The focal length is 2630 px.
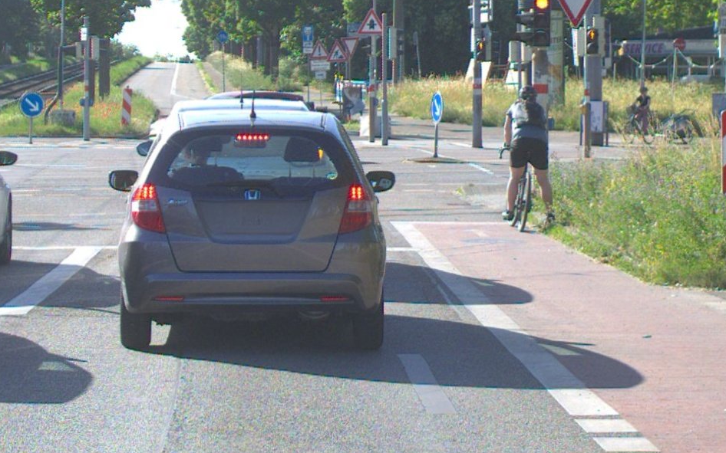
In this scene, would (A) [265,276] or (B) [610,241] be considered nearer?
(A) [265,276]

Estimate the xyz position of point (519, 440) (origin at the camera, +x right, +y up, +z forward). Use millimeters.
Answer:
(737, -1001, 12403)

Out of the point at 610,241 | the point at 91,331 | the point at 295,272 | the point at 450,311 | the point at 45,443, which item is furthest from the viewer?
the point at 610,241

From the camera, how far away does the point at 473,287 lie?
22.5 metres

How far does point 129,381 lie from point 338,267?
6.53ft

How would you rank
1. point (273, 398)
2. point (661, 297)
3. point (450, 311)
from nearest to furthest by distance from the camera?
point (273, 398) → point (450, 311) → point (661, 297)

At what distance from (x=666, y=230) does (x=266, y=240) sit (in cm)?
989

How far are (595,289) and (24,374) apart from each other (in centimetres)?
884

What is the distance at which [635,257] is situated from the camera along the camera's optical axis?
84.8 ft

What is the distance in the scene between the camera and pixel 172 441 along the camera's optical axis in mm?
12018

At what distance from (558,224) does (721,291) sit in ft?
32.5

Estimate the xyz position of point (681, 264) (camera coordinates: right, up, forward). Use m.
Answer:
(2.82, -0.33, 23.35)

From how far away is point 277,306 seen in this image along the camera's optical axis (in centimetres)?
1603

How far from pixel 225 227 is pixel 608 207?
13.2 metres

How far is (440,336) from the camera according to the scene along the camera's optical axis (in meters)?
17.9

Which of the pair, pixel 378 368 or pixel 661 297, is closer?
pixel 378 368

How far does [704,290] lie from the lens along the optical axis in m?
22.5

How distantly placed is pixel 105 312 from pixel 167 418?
6252 millimetres

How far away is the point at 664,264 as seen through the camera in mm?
24063

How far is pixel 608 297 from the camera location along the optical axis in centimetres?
2149

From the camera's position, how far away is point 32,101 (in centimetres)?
7758

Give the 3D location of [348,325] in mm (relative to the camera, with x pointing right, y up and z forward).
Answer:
(-94, -620, 16655)
